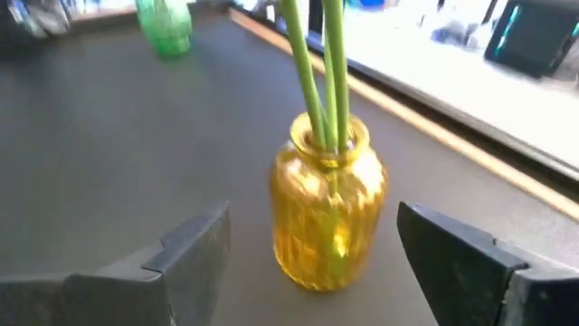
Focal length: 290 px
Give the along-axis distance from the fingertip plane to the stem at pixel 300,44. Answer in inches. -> 0.5 in
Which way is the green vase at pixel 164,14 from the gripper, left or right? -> left
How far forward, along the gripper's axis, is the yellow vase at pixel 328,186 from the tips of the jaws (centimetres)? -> 2.1 cm
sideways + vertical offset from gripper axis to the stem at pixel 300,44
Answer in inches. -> 0.4 in to the left and 2.3 in up
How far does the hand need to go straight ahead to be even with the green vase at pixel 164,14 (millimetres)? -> 356 mm
